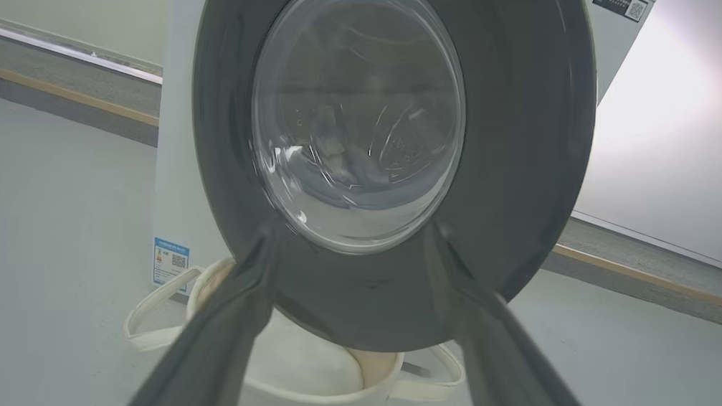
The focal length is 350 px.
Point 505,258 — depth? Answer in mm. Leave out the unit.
266
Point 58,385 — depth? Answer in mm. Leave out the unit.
526
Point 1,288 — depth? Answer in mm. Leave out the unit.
638
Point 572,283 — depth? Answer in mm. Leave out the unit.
1344
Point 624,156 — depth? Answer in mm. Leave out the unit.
1507
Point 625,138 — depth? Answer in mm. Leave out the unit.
1469
